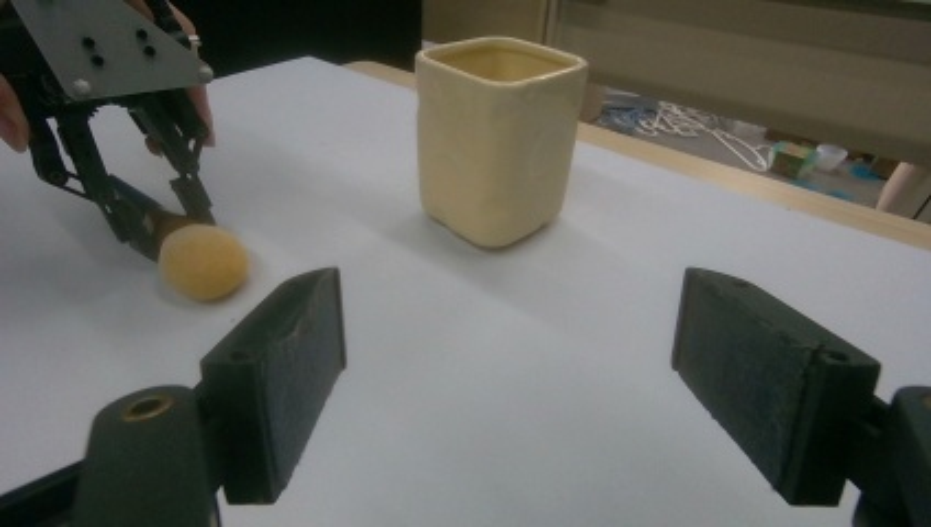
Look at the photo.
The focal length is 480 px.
the cup at (501, 152) aperture needed:
9.7 cm
the cup at (501, 152) range from camera:
26.5 cm
